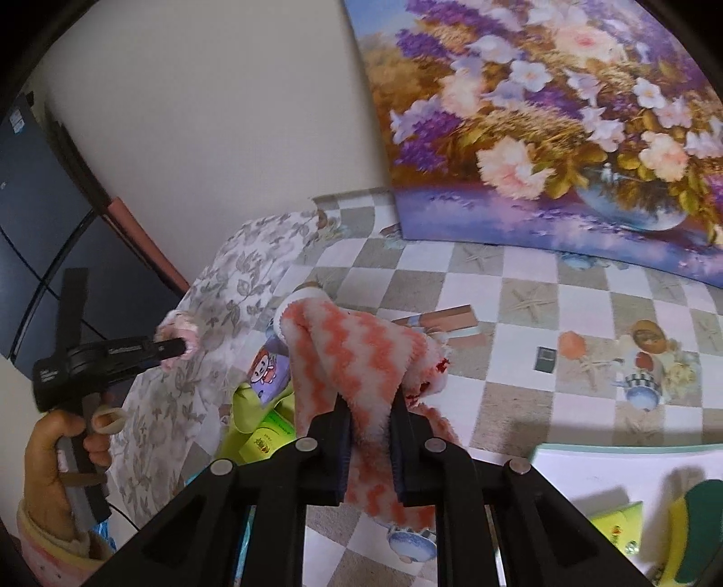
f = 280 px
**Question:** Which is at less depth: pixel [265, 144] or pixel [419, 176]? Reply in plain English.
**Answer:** Of the two, pixel [265, 144] and pixel [419, 176], the one nearest the camera is pixel [419, 176].

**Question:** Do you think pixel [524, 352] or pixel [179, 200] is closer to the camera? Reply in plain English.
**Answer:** When pixel [524, 352] and pixel [179, 200] are compared by distance to the camera, the closer is pixel [524, 352].

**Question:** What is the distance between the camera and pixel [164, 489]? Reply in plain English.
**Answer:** Looking through the camera, pixel [164, 489] is about 26.6 cm away.

